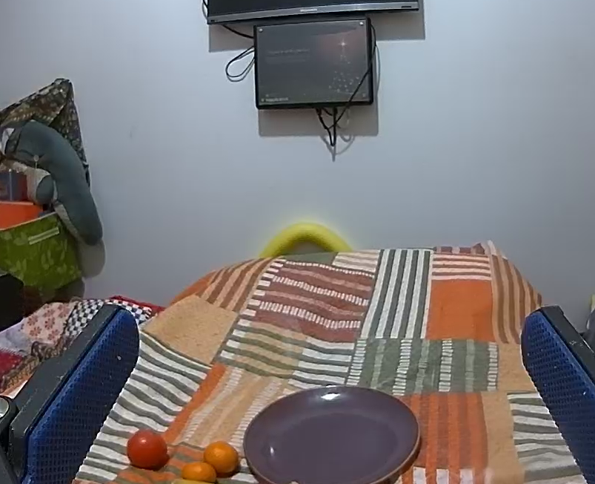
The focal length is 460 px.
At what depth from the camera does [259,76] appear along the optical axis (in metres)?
1.44

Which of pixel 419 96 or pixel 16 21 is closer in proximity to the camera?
pixel 419 96

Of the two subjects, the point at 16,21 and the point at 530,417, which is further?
the point at 16,21

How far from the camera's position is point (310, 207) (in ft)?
5.26

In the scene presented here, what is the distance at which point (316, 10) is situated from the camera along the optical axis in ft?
4.43

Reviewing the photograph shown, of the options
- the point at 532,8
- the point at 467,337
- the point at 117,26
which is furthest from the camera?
the point at 117,26

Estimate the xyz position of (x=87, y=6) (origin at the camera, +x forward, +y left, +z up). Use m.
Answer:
(1.566, 0.888, 0.935)

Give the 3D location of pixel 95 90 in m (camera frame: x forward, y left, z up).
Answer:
(1.648, 0.823, 0.585)

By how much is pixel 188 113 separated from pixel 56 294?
3.131 feet

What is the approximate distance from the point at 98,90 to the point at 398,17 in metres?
1.19

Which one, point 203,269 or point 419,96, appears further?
point 203,269

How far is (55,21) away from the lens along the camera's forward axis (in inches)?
63.39

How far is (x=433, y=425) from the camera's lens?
0.49 metres

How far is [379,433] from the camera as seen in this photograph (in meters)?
0.48

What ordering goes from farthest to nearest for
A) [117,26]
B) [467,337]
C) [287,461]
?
[117,26]
[467,337]
[287,461]

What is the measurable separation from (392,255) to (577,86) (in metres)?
1.02

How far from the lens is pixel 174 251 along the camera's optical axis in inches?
69.17

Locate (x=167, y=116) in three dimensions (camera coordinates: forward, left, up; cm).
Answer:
(161.8, 49.3, 45.8)

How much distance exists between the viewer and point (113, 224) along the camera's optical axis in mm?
1783

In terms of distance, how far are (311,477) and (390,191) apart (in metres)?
1.22

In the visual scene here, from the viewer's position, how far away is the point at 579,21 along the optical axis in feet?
4.05

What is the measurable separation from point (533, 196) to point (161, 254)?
1.41 metres

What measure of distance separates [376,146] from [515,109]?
1.645 feet
